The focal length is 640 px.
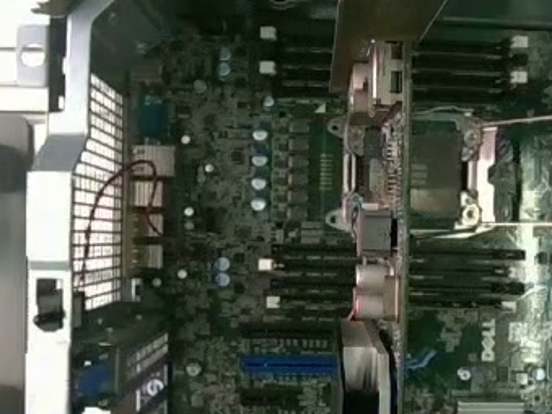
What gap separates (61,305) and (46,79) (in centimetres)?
8.9

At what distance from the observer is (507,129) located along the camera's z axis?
0.381 metres

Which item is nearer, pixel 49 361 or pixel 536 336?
pixel 49 361

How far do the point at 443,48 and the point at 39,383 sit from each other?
0.942ft

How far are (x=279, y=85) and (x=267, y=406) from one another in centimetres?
19.3

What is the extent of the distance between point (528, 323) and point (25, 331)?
314 mm

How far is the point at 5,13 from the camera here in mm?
426

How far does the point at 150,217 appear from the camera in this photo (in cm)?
37.6

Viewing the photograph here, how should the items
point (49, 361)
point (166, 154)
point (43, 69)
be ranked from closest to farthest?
point (49, 361), point (43, 69), point (166, 154)

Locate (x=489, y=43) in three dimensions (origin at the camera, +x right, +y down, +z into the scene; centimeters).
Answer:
(12.9, -9.8, 38.3)

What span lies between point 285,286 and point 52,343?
165 mm

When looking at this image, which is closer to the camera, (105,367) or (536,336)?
(105,367)

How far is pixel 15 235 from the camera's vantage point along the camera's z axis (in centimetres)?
41.7

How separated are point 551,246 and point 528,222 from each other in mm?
22

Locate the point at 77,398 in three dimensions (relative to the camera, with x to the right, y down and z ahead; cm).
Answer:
(-8.4, 8.2, 27.6)

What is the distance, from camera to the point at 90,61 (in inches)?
10.44

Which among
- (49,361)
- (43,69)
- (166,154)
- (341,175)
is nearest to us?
(49,361)

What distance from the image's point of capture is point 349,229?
0.386 meters

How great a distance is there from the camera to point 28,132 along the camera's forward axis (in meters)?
0.420

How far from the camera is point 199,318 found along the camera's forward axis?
39.1 cm

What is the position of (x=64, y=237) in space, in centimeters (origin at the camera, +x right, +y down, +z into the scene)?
(-7.7, 1.2, 24.4)

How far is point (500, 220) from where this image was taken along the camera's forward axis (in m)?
0.378

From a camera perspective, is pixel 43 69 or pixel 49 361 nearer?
pixel 49 361
